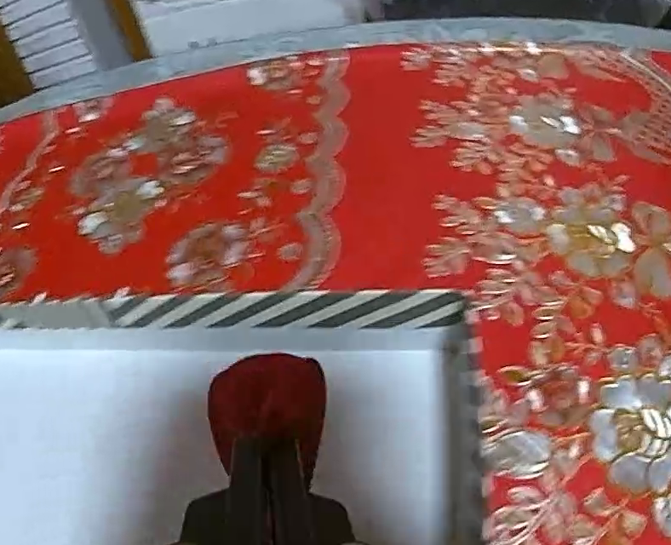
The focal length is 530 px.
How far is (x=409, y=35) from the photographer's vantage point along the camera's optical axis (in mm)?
425

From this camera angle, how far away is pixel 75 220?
31.9 centimetres

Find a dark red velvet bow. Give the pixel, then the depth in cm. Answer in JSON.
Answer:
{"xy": [268, 390], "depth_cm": 13.6}

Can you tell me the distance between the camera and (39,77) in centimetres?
100.6

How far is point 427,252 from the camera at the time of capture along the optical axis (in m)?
0.251

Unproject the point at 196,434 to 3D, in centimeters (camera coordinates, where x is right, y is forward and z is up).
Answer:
(-5.5, 19.6, -6.5)

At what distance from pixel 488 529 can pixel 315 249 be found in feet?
0.548

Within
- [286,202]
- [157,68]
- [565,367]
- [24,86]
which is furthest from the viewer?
[24,86]

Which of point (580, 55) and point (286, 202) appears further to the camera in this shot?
point (580, 55)

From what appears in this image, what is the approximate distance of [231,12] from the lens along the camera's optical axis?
521 mm

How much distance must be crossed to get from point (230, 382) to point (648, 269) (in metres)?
0.206

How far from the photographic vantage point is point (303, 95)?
37.6 cm

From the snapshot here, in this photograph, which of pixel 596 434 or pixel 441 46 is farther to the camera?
pixel 441 46

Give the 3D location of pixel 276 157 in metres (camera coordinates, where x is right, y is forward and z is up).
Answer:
(-0.036, 0.323, 0.073)

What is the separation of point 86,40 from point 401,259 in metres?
1.022

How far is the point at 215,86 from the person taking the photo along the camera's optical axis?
1.334 feet

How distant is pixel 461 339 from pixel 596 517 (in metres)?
0.084

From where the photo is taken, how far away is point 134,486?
0.183m
